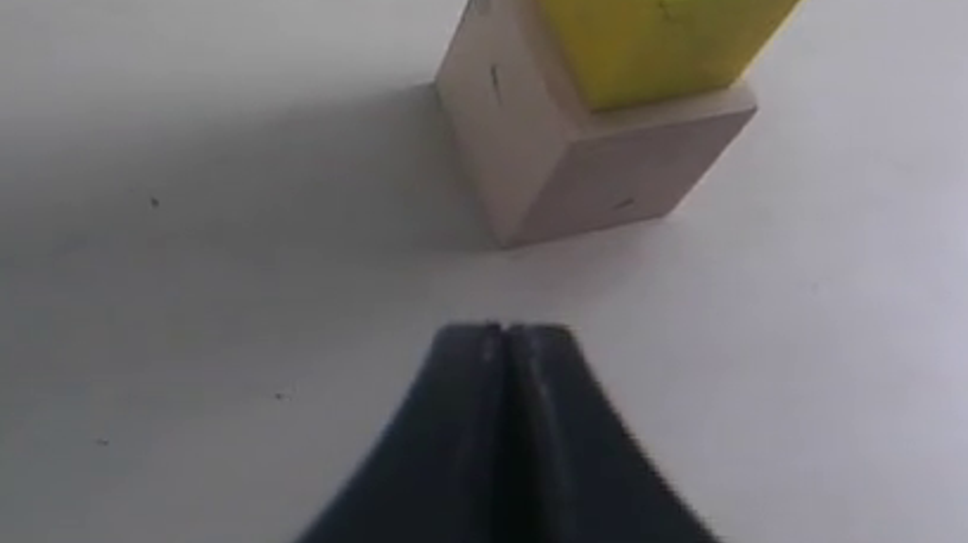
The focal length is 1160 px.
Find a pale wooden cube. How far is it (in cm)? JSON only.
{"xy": [558, 167], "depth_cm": 39.6}
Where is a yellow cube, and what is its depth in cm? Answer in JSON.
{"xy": [646, 36], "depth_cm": 36.1}
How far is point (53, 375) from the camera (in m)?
0.369
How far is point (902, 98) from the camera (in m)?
0.556
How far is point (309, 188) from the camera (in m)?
0.434
